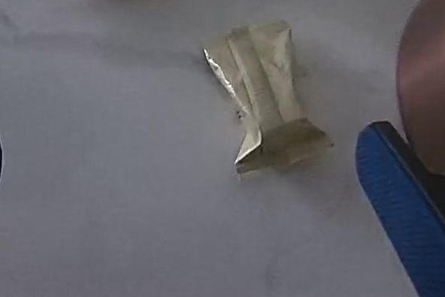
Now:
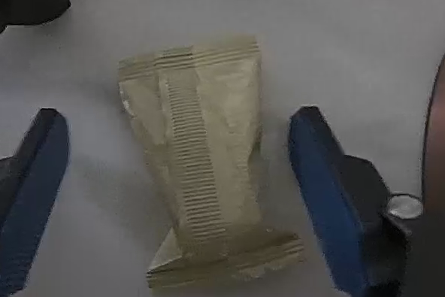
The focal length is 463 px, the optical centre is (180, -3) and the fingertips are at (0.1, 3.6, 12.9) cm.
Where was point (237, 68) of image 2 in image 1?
[277, 38]
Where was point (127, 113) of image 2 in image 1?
[212, 66]
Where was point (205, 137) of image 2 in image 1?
[264, 76]
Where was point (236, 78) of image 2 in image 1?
[277, 43]
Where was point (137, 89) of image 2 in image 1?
[216, 52]
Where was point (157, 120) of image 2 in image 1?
[232, 69]
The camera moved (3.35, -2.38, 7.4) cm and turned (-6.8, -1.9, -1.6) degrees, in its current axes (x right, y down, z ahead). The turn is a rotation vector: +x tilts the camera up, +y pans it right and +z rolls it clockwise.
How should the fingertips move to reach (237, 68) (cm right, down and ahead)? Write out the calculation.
Match in image 1: (277, 38)
Lens distortion: small
With the camera's turn undone = (277, 38) rotated by (6.8, 1.9, 1.6) degrees = (292, -14)
Disparity in y = -14 - 68 = -82 px
Pixels from centre = -14 - (-3) = -11 px
Depth = (focal length * move down - pixels from centre * move ahead) / disparity = (463 * (-2.38) - (-11) * 7.4) / (-82) = (-1101.94 - (-81.4)) / (-82) = -1020.54 / (-82) = 12.4 cm
Right of the camera = (x - centre x) * depth / focal length = (237 - 180) * 12.4 / 463 = 1.5 cm
Down from the camera = (y - centre y) * depth / focal length = (68 - (-3)) * 12.4 / 463 = 1.9 cm
From the fingertips = (right, down, depth) - fingertips = (1.5, 1.9, 12.4) - (0.1, 3.6, 12.9) = (1.4, -1.7, -0.5) cm
Between the fingers? maybe
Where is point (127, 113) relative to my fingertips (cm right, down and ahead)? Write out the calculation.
Match in image 1: (212, 66)
Lens distortion: small
With the camera's turn undone = (212, 66) rotated by (6.8, 1.9, 1.6) degrees = (226, 12)
Disparity in y = 12 - 113 = -101 px
Pixels from centre = 12 - (-3) = 15 px
Depth = (focal length * move down - pixels from centre * move ahead) / disparity = (463 * (-2.38) - 15 * 7.4) / (-101) = (-1101.94 - 111) / (-101) = -1212.94 / (-101) = 12.0 cm
Right of the camera = (x - centre x) * depth / focal length = (127 - 180) * 12.0 / 463 = -1.4 cm
Down from the camera = (y - centre y) * depth / focal length = (113 - (-3)) * 12.0 / 463 = 3.0 cm
From the fingertips = (right, down, depth) - fingertips = (-1.4, 3.0, 12.0) - (0.1, 3.6, 12.9) = (-1.5, -0.6, -0.9) cm
Between the fingers? yes
